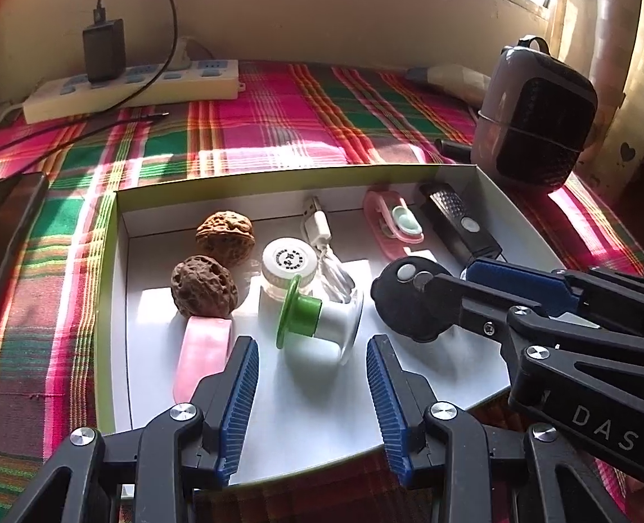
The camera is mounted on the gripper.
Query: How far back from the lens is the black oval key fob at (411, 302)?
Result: 16.4 centimeters.
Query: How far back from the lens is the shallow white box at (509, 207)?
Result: 21.2 centimeters.
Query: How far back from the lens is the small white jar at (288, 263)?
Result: 16.4 centimeters.
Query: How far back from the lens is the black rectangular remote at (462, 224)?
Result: 20.4 centimeters.
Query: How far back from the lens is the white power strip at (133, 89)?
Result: 28.8 centimeters.
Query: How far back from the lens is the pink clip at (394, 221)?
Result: 19.7 centimeters.
